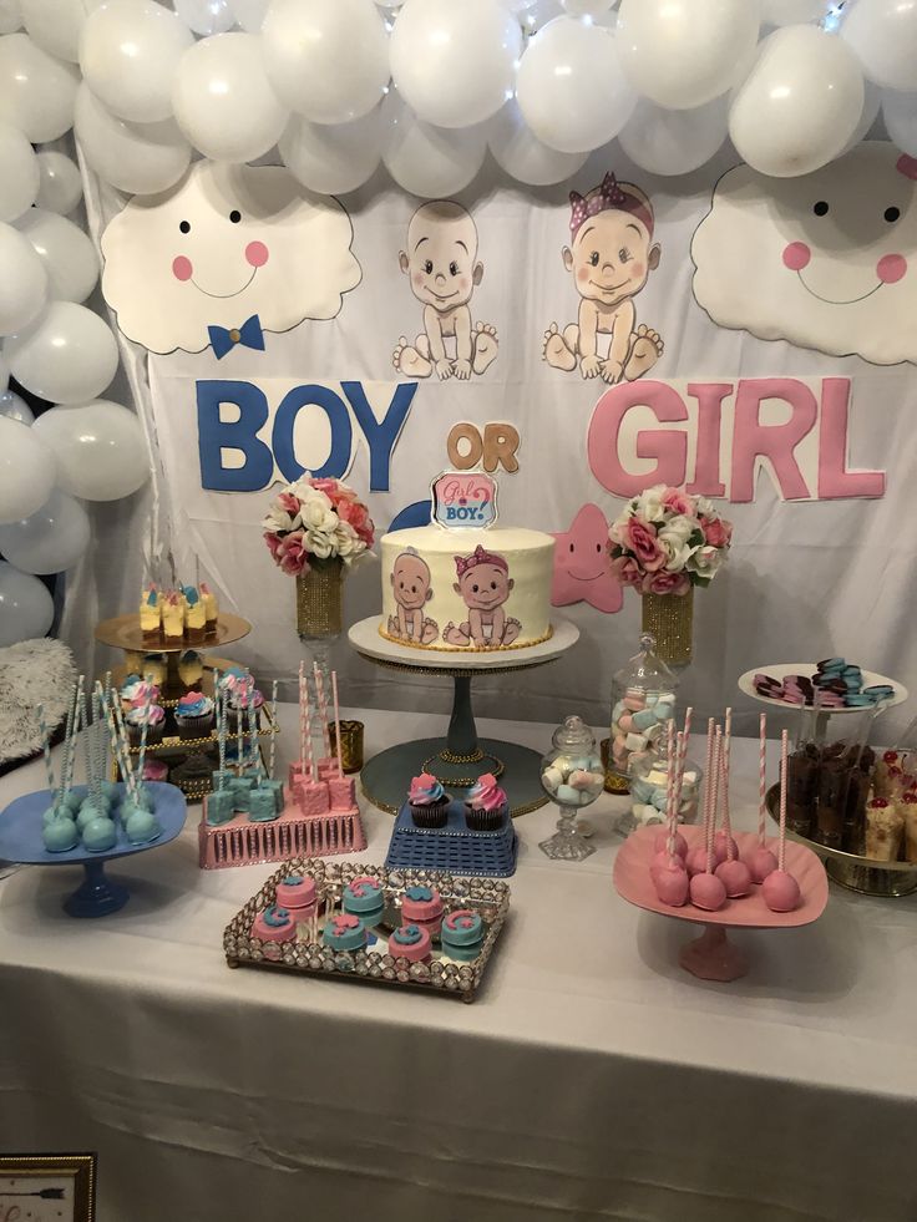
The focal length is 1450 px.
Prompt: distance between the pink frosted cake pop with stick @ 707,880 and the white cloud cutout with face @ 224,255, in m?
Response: 1.47 m.

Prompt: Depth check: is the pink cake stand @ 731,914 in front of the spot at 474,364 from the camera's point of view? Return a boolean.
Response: True

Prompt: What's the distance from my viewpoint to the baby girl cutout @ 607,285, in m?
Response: 2.40 m.

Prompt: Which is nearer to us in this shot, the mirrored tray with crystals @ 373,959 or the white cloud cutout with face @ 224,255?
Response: The mirrored tray with crystals.

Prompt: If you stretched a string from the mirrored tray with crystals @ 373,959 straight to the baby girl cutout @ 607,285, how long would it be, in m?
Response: 1.22 m.

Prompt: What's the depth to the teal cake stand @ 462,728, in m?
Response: 2.26 m.

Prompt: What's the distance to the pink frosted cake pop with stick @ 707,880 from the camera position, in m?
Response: 1.68 m.

